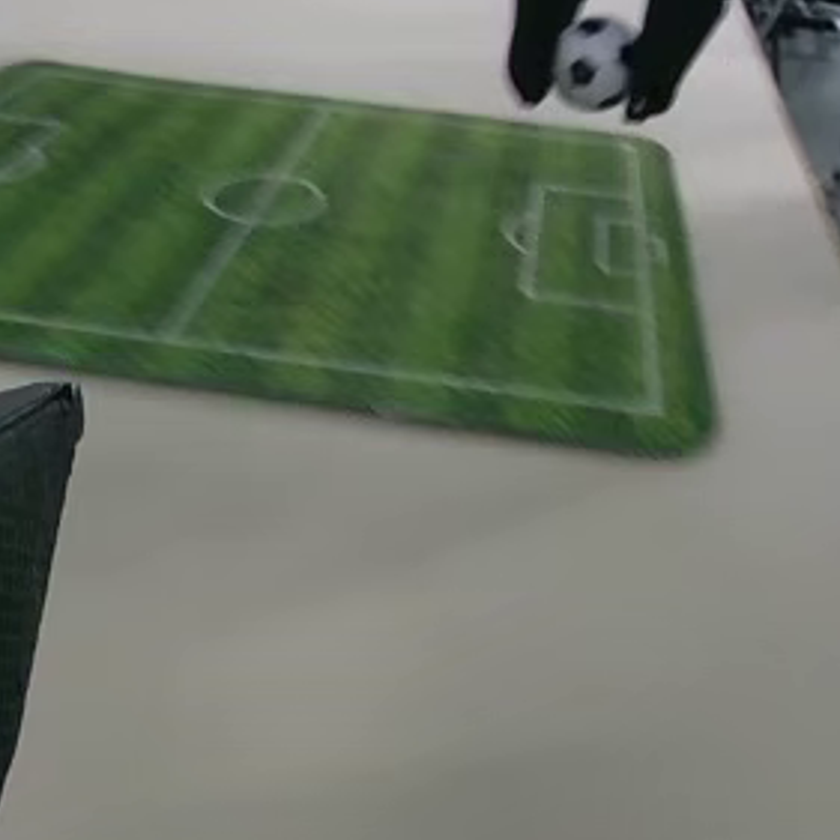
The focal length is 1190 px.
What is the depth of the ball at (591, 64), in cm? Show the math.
Real span ≈ 2.7 cm
Edges: (586, 111), (597, 16)
Apparent span = √((597 − 586)² + (111 − 16)²) = 96 px
Depth = focal length × real span / apparent span = 1190 × 2.7 / 96 = 33.5 cm
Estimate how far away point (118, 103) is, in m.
0.388
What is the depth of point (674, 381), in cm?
25.4
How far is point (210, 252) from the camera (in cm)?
29.1
